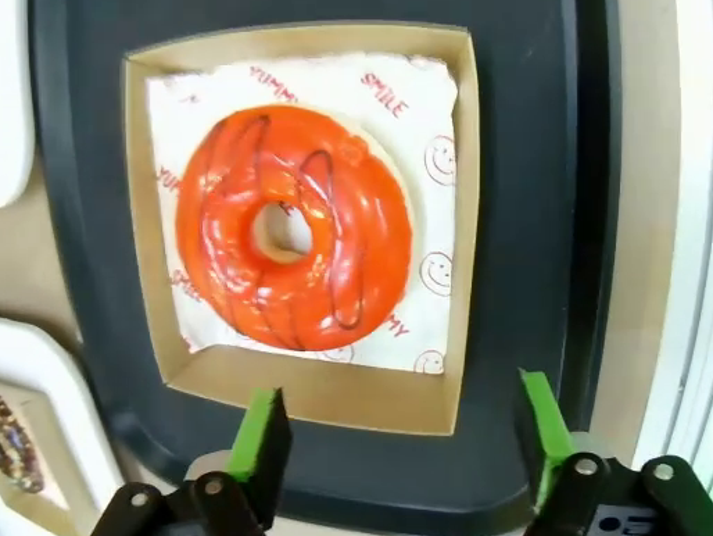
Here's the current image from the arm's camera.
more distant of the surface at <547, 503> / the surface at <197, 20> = the surface at <197, 20>
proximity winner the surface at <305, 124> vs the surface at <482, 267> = the surface at <305, 124>
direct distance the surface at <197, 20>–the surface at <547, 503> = 0.213 metres
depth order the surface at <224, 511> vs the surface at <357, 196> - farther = the surface at <357, 196>
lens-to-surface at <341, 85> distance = 0.172 metres
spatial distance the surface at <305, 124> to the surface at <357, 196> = 0.032 metres
